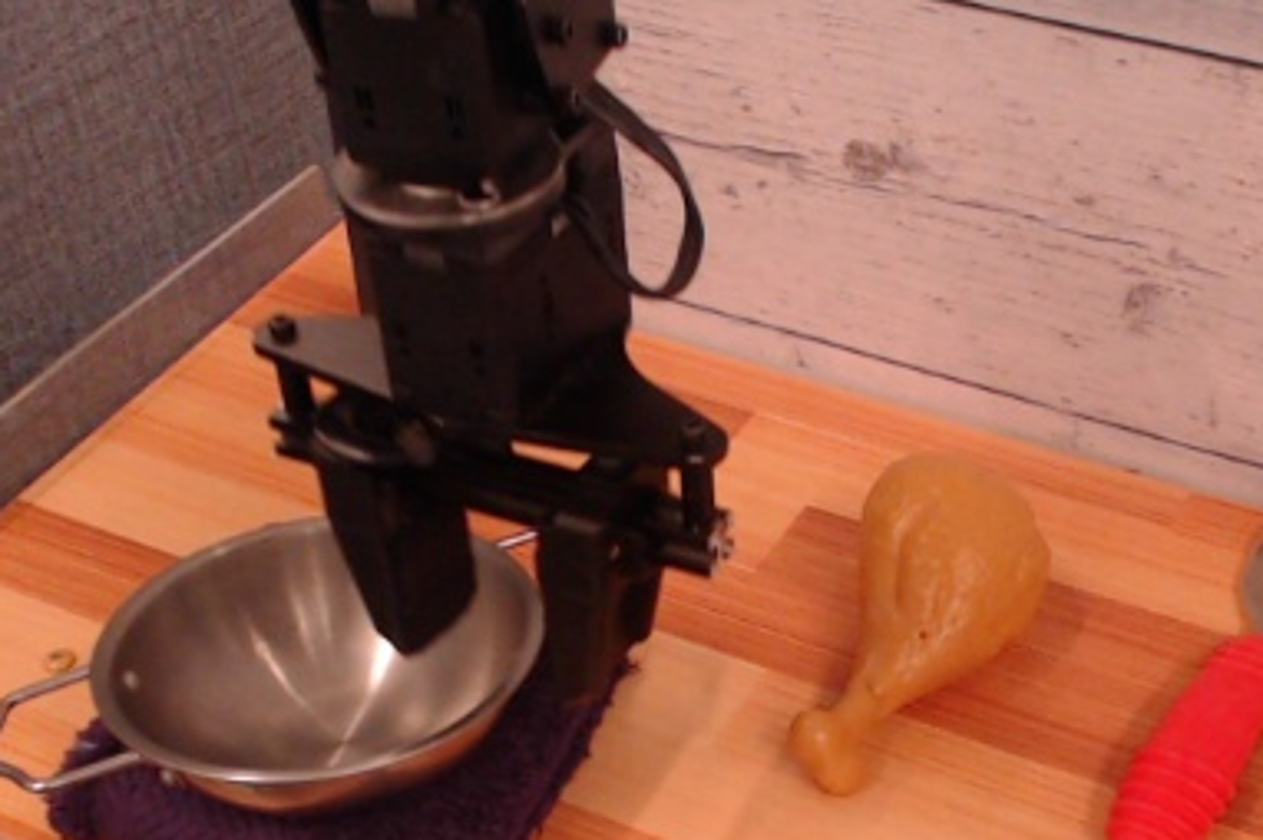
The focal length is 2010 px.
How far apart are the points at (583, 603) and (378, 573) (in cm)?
5.1
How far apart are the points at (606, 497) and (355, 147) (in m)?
0.077
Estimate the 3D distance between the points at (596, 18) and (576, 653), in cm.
12.0
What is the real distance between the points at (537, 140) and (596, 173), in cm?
2.0
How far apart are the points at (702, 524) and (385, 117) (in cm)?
9.2
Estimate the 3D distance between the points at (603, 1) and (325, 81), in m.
0.051
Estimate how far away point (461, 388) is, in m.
0.373
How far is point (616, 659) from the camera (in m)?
0.419
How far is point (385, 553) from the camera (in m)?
0.409
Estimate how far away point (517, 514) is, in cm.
39.6
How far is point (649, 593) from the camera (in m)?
0.414
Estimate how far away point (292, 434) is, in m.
0.413
